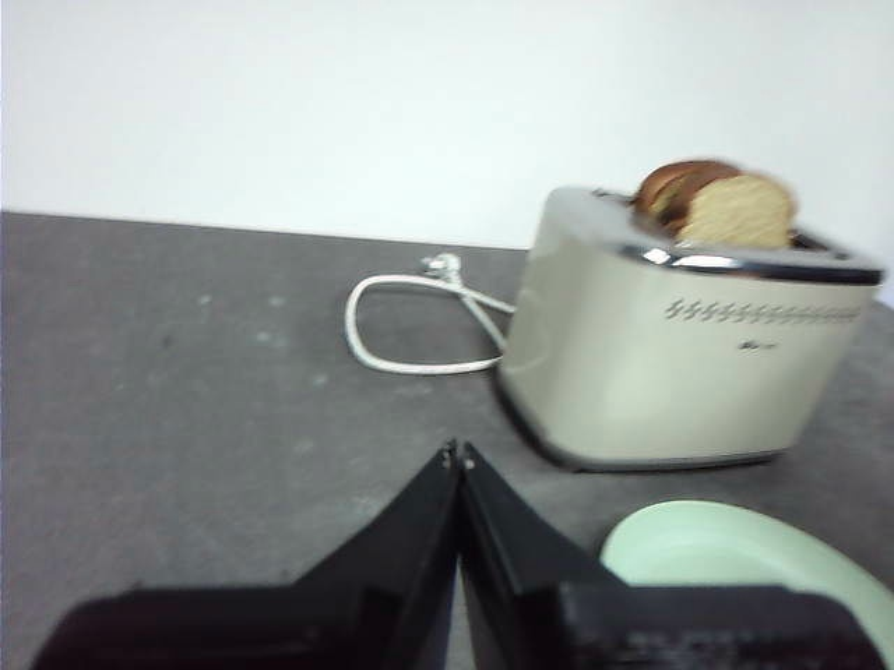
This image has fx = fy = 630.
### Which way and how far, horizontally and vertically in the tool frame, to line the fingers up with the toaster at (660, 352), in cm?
Right: 13.4 cm and down: 8.6 cm.

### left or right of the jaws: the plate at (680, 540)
Right.

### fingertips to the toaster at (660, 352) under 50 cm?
Yep.

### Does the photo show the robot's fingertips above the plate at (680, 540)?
Yep.

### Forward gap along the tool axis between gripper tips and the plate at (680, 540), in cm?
23.3 cm.

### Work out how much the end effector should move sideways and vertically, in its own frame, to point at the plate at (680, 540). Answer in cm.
Right: 14.8 cm and down: 20.4 cm.

